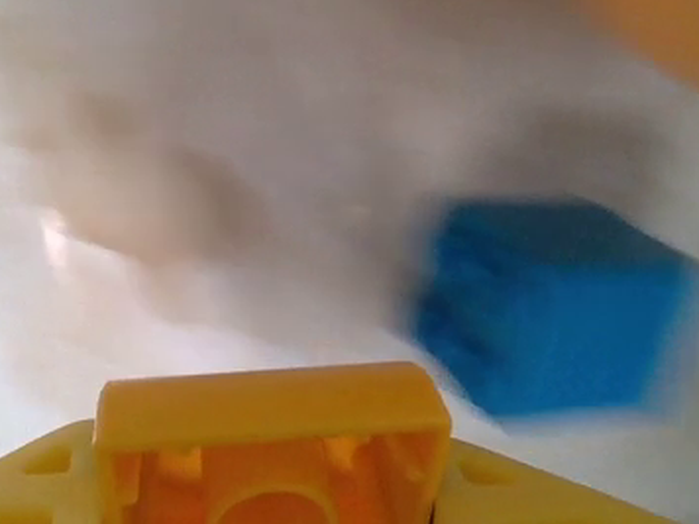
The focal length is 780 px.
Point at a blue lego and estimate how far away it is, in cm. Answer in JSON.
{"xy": [548, 303], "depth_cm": 12.8}
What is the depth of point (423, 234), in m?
0.15
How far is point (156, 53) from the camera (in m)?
0.12
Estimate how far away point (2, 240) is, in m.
0.13
